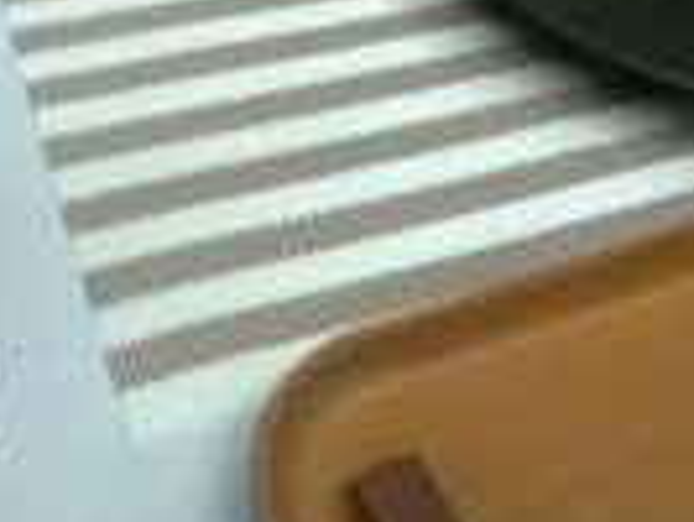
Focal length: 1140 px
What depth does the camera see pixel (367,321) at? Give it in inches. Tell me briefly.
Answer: Looking through the camera, pixel (367,321) is about 10.2 inches away.
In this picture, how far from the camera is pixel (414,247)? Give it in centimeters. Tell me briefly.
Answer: Pixel (414,247) lies at roughly 27.3 centimeters from the camera.
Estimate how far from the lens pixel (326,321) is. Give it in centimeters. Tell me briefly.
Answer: The estimated depth of pixel (326,321) from the camera is 25.9 centimeters.
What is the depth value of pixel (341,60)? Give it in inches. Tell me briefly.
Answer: Measured from the camera, pixel (341,60) is 12.4 inches away.
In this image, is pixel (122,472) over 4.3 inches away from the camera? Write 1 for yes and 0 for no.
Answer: 1
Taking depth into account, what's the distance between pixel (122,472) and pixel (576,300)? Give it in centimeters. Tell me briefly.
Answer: The distance of pixel (122,472) from pixel (576,300) is about 10.4 centimeters.
